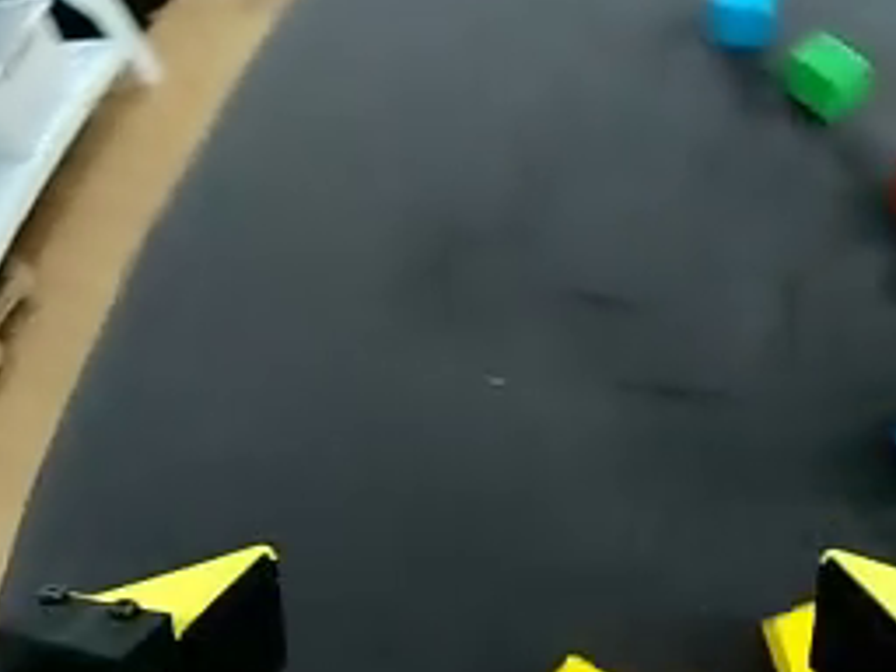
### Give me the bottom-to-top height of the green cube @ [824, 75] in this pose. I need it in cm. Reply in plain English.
I'd say 3.0 cm.

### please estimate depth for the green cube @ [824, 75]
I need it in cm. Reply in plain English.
Roughly 34.6 cm from the viewpoint.

